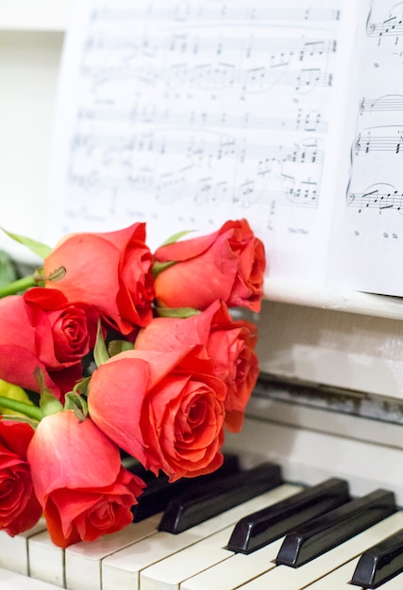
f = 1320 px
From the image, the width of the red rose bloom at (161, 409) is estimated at 6.0 cm.
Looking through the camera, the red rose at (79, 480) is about 61.5 cm away.
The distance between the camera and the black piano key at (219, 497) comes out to 72.5 cm.
